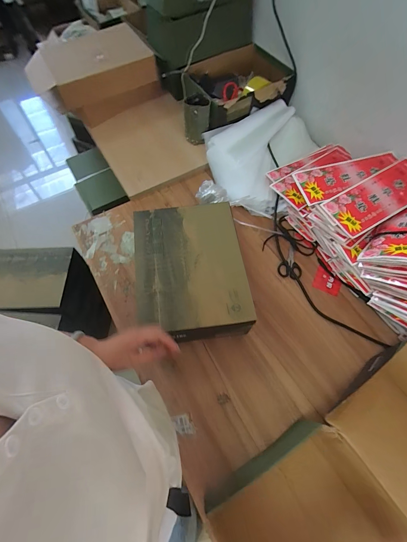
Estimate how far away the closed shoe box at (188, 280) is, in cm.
68.4
